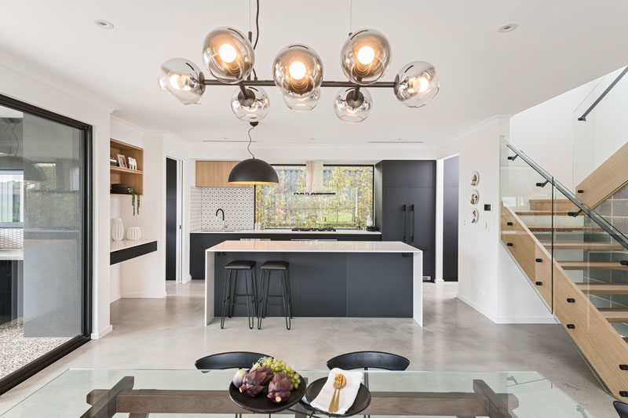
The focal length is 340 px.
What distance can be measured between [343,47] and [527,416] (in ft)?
5.41

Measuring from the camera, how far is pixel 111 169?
4656mm

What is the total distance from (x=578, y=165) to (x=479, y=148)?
1.20 metres

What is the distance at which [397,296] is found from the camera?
4.70m

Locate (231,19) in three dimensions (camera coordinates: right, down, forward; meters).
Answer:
(-0.54, -1.23, 2.19)

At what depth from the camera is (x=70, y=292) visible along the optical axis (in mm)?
3615

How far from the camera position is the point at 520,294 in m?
4.54

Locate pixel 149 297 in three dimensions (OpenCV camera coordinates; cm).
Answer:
(-269, 145, 554)

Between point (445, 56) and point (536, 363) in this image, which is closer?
point (445, 56)

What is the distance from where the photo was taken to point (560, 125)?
5.08 metres

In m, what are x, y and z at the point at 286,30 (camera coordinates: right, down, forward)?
(-0.19, -1.24, 2.35)

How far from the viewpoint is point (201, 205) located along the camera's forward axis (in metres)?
7.40

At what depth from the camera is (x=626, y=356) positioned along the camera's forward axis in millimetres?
2541

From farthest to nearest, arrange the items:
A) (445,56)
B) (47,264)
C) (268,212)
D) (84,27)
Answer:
(268,212)
(47,264)
(445,56)
(84,27)

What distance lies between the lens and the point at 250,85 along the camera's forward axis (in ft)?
4.99

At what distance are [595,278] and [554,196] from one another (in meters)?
0.92

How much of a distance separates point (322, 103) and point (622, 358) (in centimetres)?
358

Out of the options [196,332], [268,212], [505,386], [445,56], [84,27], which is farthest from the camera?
[268,212]

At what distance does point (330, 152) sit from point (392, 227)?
1.98 metres

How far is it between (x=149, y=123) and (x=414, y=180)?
4895 millimetres

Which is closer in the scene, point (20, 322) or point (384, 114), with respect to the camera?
point (20, 322)

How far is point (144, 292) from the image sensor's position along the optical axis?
5555 millimetres

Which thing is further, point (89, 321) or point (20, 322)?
point (89, 321)
